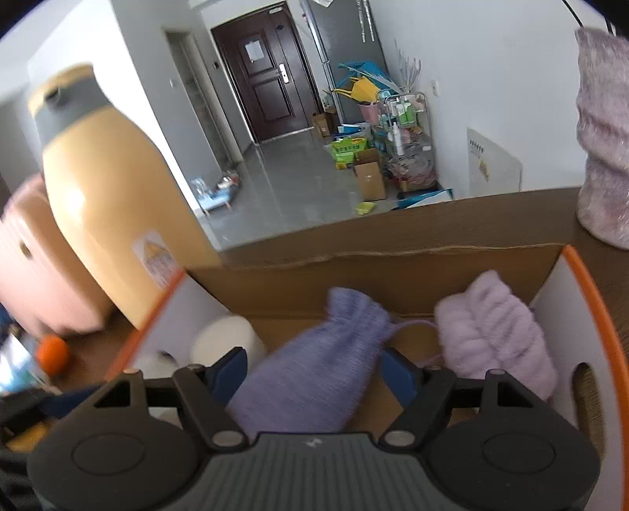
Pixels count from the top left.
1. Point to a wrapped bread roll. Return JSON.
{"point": null}
2. Checking: how far is the lilac fluffy cloth from my camera right now, in cm? Return JSON.
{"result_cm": 13.9}
3. Estimate how far the white roll seen at [228, 337] lies from the spot at pixel [255, 220] in the physical scene. Measure in cm. Return JSON.
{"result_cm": 214.9}
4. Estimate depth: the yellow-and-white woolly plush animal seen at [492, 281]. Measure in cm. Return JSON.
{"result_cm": null}
5. Where in the image do you see a large yellow flask, and how far from the camera (in cm)? Return JSON.
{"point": [102, 204], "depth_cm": 20.7}
